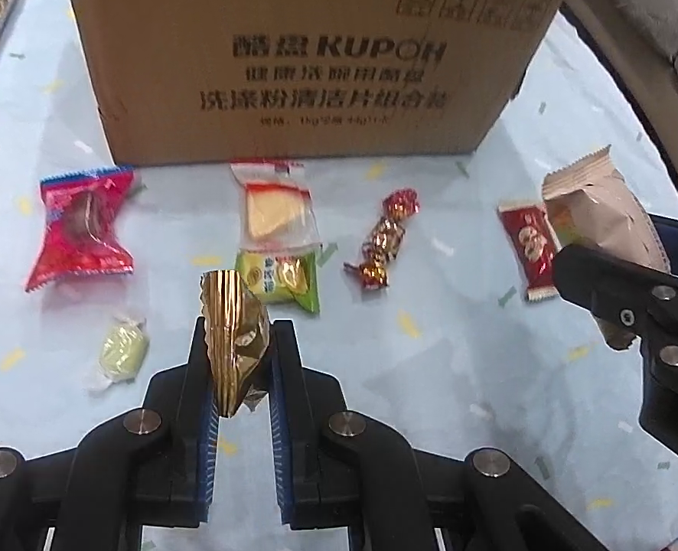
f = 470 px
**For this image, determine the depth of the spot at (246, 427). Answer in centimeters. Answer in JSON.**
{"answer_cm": 21.1}

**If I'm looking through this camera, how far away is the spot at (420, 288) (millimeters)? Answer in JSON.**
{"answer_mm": 259}

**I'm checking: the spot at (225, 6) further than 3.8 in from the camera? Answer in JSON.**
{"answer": true}

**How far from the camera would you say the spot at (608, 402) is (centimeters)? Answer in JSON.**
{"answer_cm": 25.4}

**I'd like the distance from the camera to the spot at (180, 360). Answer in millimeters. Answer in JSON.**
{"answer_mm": 216}

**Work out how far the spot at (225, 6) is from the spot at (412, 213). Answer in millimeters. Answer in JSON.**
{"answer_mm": 151}

